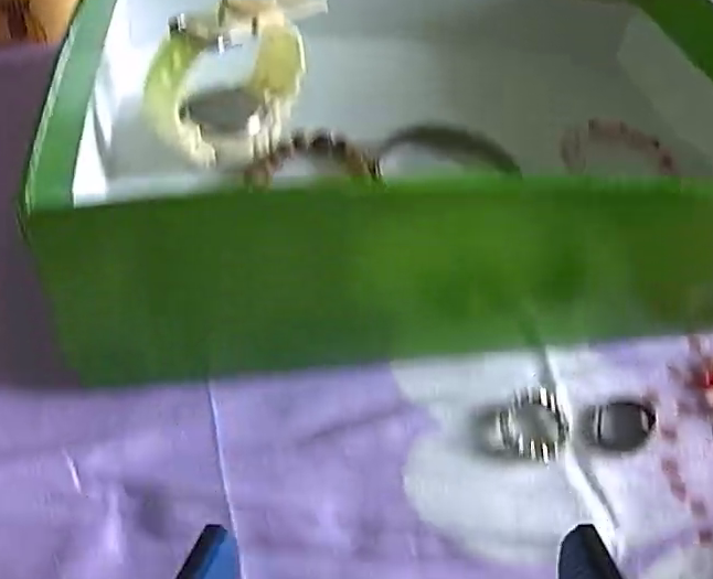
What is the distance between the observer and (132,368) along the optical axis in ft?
0.600

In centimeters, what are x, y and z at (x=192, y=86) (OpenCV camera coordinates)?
(-7.5, -9.4, 29.5)

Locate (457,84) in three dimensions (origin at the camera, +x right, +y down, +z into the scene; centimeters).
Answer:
(4.8, -10.0, 31.7)

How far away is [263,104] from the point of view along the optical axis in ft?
0.862

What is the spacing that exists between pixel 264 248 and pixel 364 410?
64 mm

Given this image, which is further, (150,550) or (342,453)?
(342,453)

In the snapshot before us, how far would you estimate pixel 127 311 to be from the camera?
164 mm

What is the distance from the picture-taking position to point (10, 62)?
30.5 centimetres

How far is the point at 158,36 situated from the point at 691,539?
1.036 ft

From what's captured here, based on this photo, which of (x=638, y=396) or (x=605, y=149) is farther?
(x=605, y=149)

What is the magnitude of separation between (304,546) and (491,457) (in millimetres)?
61

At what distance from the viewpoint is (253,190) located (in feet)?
0.470

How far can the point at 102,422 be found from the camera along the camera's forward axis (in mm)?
183

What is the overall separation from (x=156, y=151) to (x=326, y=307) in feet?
0.409

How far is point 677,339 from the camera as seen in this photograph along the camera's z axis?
0.229 meters

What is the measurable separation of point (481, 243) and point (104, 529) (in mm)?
123

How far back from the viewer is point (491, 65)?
33.5 centimetres

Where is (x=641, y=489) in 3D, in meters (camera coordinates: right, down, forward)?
(0.087, 0.059, 0.187)

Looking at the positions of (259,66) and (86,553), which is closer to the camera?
(86,553)

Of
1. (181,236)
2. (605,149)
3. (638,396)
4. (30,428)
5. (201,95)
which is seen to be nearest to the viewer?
(181,236)

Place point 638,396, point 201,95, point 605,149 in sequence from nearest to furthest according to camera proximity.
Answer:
point 638,396, point 201,95, point 605,149

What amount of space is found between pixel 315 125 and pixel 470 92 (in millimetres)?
82

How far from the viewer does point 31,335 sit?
0.652 ft
